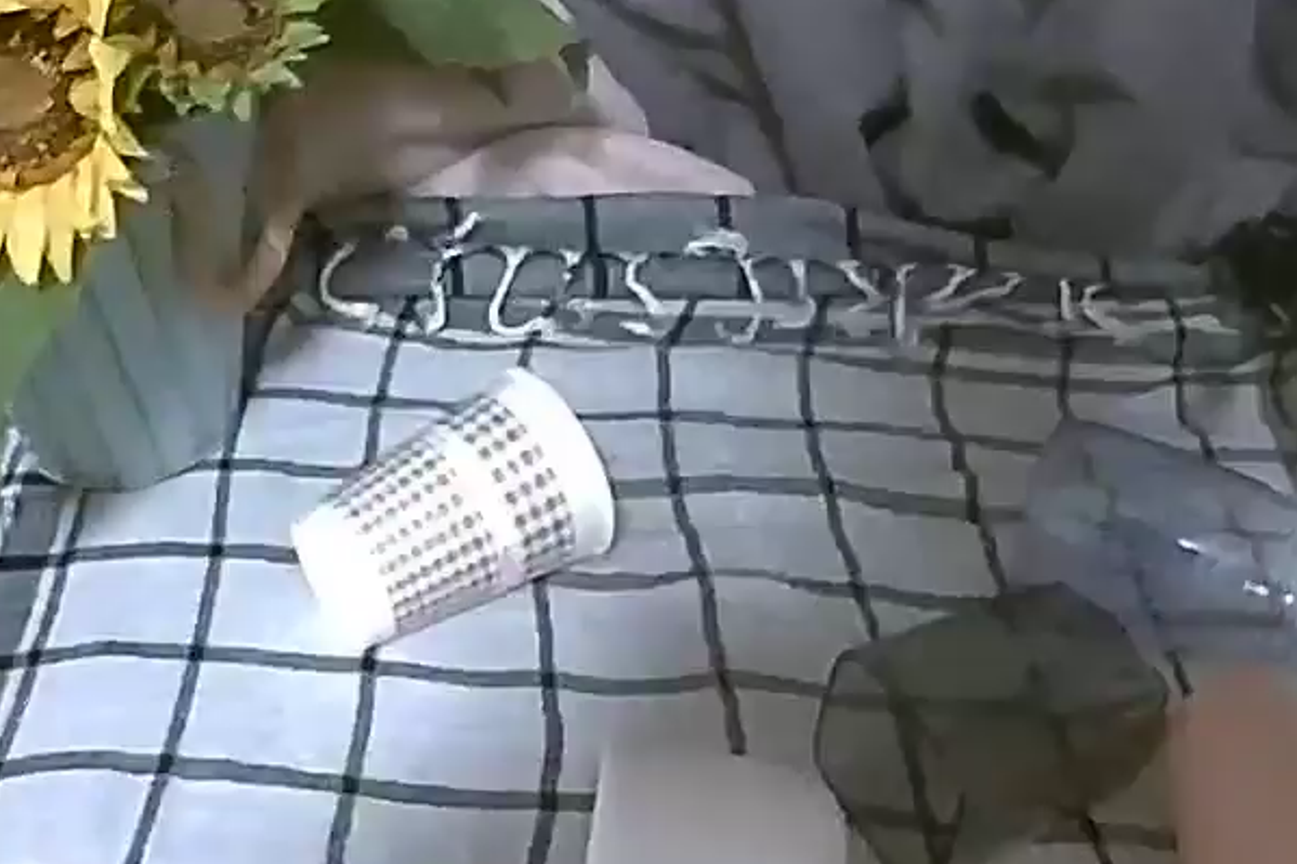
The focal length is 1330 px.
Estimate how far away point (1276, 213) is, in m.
0.554
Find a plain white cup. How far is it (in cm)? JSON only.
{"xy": [717, 858], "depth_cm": 31.9}
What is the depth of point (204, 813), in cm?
40.5
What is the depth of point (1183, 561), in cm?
47.4
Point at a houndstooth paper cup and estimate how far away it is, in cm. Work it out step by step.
Pixel: (490, 496)
Opposite edges: (303, 571), (593, 446)
Span in the image = √((593 − 303)² + (571 − 446)²) = 316 px
Actual span ≈ 10.5 cm
Distance = focal length × actual span ÷ span in the image = 1330 × 10.5 ÷ 316 = 44.2 cm
